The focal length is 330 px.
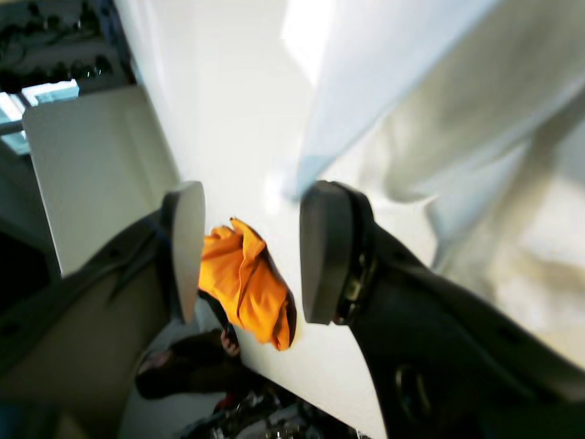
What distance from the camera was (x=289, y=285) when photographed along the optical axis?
1.176 feet

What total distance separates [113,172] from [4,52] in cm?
74.3

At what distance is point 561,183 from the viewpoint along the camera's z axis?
0.11 meters

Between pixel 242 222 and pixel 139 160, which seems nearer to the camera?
pixel 242 222

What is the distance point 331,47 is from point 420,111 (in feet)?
0.20

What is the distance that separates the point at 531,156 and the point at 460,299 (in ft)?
0.25

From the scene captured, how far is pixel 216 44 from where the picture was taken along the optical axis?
304 millimetres

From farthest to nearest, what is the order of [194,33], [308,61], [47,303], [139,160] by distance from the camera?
1. [139,160]
2. [194,33]
3. [308,61]
4. [47,303]

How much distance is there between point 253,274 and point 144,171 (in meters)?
0.71

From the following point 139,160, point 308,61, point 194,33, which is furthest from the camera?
point 139,160

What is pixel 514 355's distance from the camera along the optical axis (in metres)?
0.06

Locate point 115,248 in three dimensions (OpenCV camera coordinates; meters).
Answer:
(-0.045, 0.007, 0.080)

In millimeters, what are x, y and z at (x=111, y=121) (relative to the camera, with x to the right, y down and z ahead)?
(-539, -293, 945)

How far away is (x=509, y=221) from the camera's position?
0.13m

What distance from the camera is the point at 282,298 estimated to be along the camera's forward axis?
1.183ft

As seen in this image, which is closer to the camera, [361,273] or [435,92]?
[361,273]

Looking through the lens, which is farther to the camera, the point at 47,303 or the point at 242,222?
the point at 242,222

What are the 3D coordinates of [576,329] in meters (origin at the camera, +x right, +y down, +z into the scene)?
(0.098, 0.038, 0.122)

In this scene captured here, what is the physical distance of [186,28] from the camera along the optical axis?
1.185 ft

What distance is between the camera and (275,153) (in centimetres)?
28.3

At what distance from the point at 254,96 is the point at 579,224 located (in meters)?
0.23

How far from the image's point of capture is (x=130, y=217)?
888 millimetres

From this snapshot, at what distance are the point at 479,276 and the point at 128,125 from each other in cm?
103.3
